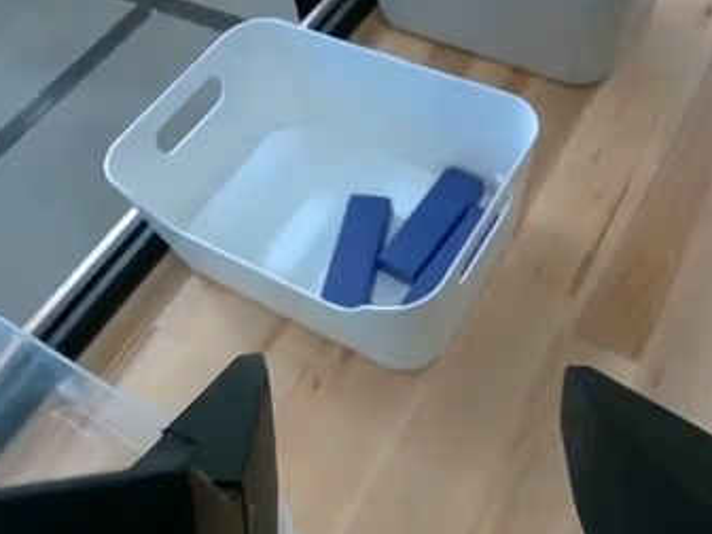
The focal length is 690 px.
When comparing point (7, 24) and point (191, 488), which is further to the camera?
point (7, 24)

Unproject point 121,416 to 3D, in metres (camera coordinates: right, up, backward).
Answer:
(-0.115, -0.074, -0.348)

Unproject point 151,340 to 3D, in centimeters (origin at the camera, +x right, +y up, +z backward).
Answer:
(-11.4, -4.1, -39.5)

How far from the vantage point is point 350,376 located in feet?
1.186

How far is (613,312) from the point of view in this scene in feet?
1.167

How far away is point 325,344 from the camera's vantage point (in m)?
0.374

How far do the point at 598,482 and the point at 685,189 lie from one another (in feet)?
1.166

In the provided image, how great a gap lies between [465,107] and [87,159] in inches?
62.34

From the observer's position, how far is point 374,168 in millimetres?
433

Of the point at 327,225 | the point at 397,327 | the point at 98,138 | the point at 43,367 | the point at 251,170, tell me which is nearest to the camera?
the point at 397,327

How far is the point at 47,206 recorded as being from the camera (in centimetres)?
169.3

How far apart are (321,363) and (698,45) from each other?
337mm

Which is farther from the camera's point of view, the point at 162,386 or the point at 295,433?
the point at 162,386

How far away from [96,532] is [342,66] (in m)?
0.378

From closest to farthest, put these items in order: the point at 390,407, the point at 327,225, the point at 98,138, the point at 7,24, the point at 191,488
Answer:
the point at 191,488 < the point at 390,407 < the point at 327,225 < the point at 98,138 < the point at 7,24

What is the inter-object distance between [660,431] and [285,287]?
10.59 inches

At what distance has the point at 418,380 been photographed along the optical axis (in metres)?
0.354

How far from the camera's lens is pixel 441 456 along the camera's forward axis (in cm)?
33.0

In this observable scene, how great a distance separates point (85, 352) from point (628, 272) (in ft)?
1.003

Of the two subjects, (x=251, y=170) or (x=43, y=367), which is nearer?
(x=43, y=367)

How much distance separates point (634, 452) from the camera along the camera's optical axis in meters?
0.075

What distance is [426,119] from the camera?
0.389 m

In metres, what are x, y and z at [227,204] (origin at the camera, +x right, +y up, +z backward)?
(-0.079, 0.039, -0.437)
